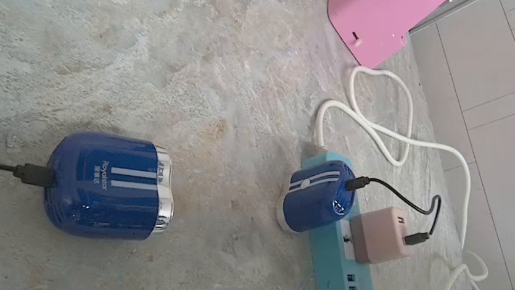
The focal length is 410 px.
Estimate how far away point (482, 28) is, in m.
0.89
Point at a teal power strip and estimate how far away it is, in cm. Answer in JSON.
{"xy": [340, 277], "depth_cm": 37.0}
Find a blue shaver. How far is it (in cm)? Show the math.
Pixel: (110, 197)
Opposite edges: (54, 183), (170, 188)
Size in the image = √((170 − 54)² + (188 − 183)²) = 116 px
True size ≈ 6.1 cm
Depth = focal length × true size ÷ size in the image = 410 × 6.1 ÷ 116 = 21.6 cm
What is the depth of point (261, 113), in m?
0.41
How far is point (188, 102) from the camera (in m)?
0.34
